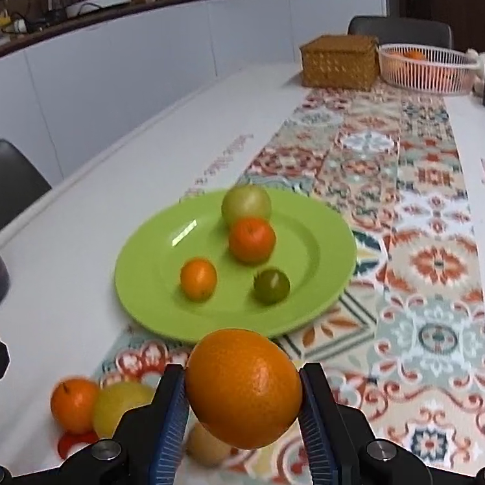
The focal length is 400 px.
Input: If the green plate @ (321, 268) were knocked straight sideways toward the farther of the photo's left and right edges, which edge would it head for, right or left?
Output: Left
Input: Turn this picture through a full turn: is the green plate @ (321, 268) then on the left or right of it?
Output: Right
